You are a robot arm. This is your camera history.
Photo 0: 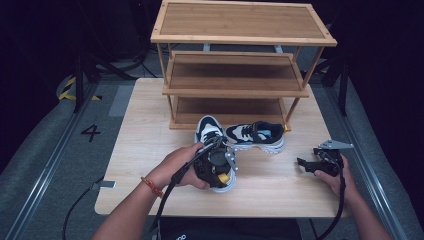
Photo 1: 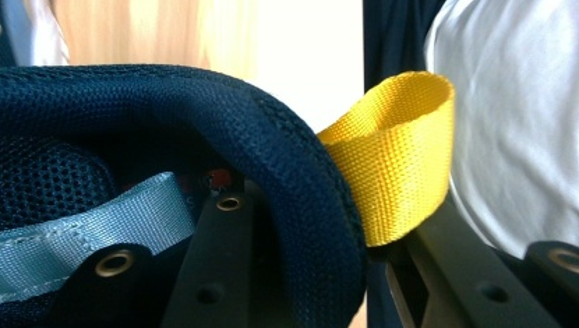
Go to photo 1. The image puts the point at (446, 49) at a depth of 26.0 cm.
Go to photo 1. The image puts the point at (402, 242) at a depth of 7.5 cm.
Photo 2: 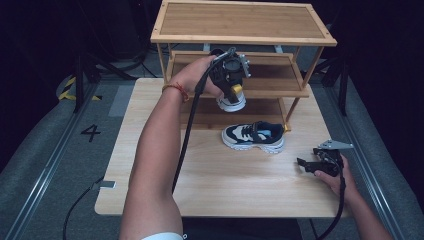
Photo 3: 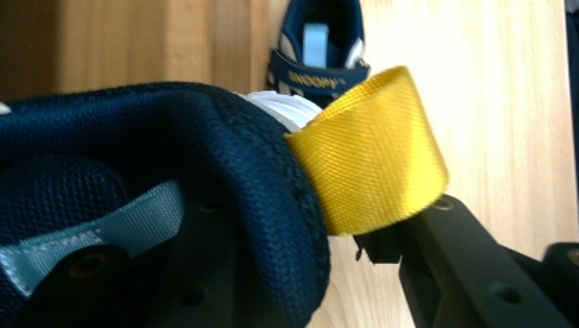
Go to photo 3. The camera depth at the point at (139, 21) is 35.9 cm.
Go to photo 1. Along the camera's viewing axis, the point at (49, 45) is 22.4 cm out.
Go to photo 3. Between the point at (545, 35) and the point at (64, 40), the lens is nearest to the point at (545, 35).
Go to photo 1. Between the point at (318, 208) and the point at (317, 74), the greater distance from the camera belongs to the point at (317, 74).
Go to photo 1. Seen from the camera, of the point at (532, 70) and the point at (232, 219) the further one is the point at (532, 70).
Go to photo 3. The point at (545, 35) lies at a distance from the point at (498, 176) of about 15.7 cm.
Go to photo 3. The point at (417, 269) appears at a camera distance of 7.5 cm.
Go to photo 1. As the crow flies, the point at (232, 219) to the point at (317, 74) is 18.4 cm.
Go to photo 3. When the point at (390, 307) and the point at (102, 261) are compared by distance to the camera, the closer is the point at (102, 261).
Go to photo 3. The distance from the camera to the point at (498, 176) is 31.2 cm.
